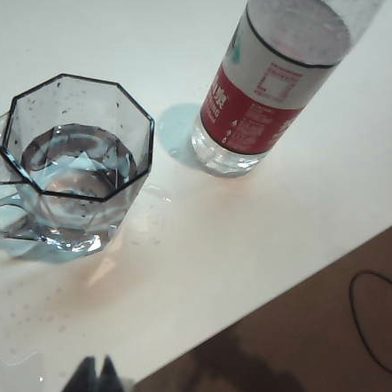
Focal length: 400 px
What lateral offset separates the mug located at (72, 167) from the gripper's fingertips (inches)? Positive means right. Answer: -1.7
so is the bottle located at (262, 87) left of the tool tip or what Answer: no
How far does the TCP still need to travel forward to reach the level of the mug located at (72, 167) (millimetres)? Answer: 219
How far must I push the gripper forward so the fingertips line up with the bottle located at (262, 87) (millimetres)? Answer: 189
